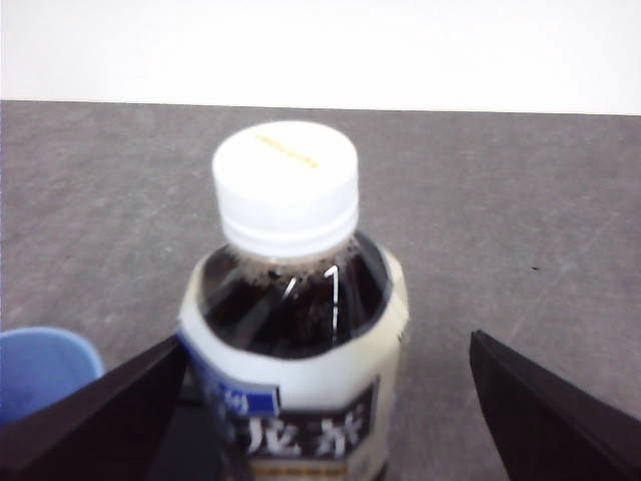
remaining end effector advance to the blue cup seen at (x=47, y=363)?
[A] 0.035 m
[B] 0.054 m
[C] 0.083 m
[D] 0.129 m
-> [B] 0.054 m
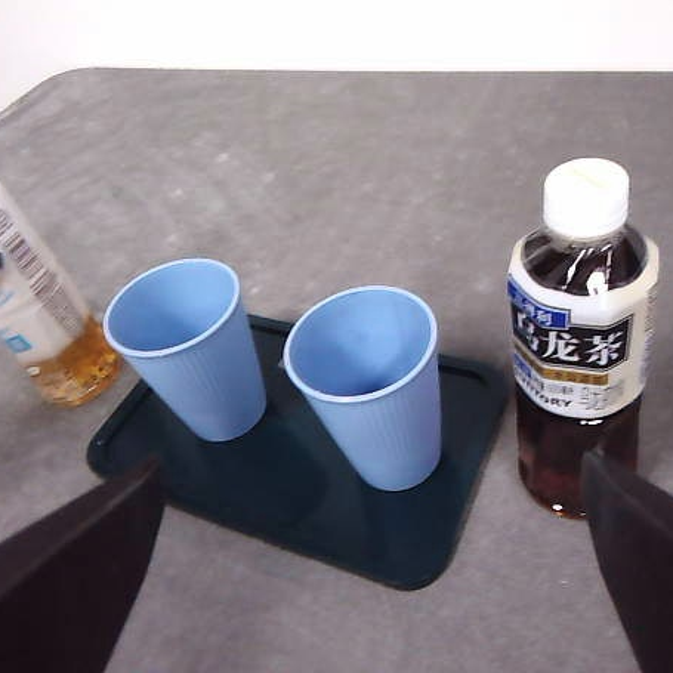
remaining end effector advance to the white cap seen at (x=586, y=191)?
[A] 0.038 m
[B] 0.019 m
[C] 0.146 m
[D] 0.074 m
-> [C] 0.146 m
